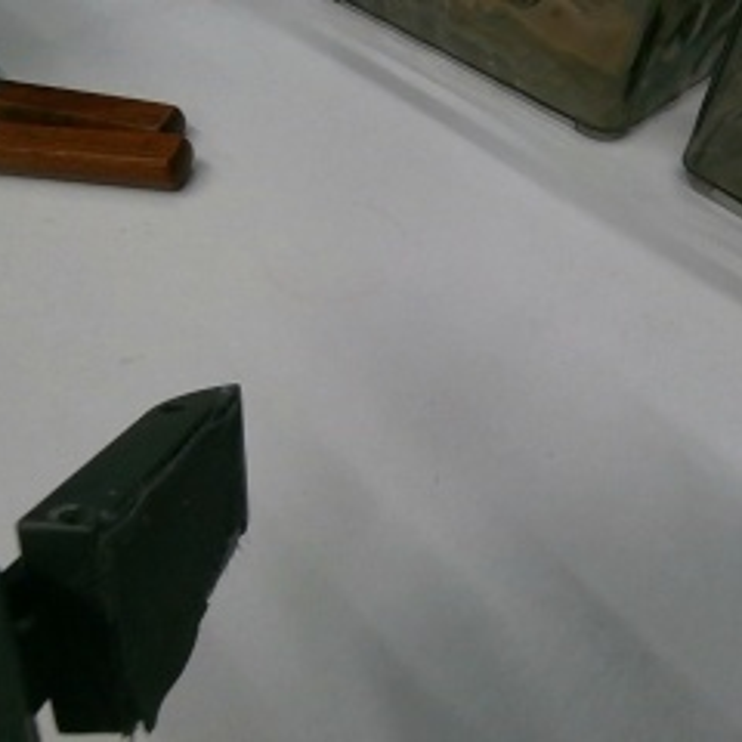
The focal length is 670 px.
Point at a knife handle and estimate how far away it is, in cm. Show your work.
Pixel: (94, 156)
Edges: (20, 173), (23, 124)
Size in pixels = sqrt((23 - 20)^2 + (173 - 124)^2) = 49 px
Actual size: about 1.4 cm
Distance = focal length * actual size / size in pixels = 670 * 1.4 / 49 = 19.1 cm
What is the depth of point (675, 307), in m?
0.169
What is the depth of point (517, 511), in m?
0.135
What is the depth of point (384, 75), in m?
0.235
